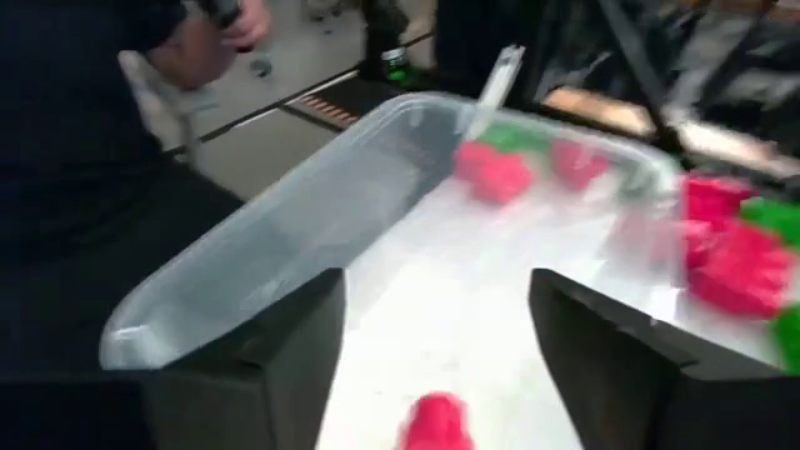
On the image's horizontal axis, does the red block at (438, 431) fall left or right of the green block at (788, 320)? left
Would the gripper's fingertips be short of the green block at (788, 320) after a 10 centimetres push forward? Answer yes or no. yes
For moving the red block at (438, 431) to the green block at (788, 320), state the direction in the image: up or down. up
